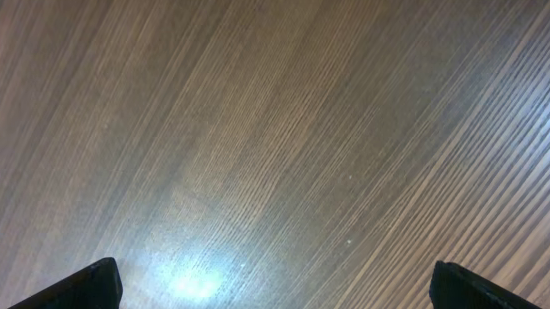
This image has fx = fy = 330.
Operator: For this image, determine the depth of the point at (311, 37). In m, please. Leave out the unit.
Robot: 0.321
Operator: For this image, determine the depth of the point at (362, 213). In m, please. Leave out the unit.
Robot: 0.329
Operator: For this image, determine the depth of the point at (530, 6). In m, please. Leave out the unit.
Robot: 0.279
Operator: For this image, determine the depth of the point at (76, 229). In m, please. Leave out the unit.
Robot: 0.405
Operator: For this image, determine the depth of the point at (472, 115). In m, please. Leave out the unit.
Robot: 0.298
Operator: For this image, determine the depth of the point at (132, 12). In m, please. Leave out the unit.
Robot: 0.358
